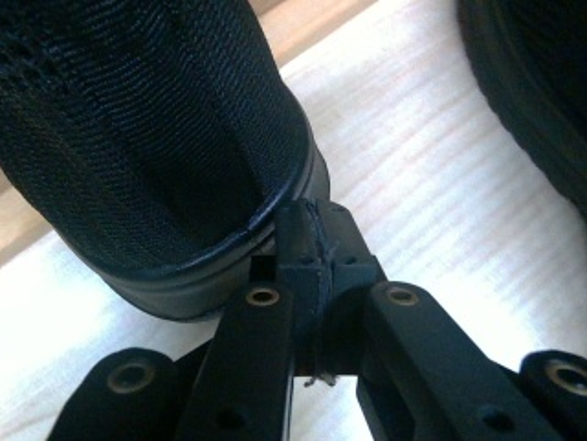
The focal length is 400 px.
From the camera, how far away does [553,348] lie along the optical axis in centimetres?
14.4

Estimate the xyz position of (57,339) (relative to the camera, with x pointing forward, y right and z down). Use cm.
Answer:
(14.6, -9.0, 4.5)

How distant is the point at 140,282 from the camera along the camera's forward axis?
119 millimetres

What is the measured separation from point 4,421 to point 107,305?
5.4cm

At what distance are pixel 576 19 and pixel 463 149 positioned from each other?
5.3 cm

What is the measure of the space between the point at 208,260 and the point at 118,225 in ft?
0.086

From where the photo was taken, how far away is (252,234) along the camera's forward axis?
10.3 cm

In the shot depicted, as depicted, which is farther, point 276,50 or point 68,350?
point 276,50

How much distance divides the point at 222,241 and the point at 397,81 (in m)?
0.115

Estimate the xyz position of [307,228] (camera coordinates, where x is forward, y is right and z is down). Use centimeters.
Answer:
(9.3, 0.3, 0.2)

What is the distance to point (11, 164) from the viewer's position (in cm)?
9.6

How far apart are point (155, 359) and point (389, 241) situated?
0.367ft

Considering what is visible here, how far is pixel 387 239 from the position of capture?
15.5 centimetres

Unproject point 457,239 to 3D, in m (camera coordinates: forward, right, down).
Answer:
(0.155, 0.062, 0.007)

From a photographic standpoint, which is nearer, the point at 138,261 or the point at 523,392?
the point at 523,392

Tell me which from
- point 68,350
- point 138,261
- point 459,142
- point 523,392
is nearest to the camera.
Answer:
point 523,392

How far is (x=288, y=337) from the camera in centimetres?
6.4

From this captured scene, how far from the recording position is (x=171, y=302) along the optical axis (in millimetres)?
128

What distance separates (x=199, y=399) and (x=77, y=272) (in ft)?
0.410

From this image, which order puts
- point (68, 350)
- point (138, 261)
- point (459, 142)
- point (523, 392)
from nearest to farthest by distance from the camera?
point (523, 392)
point (138, 261)
point (68, 350)
point (459, 142)

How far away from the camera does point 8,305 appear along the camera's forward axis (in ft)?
0.489

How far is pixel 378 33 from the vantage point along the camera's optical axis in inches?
7.08

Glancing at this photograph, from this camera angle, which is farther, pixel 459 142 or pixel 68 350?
pixel 459 142
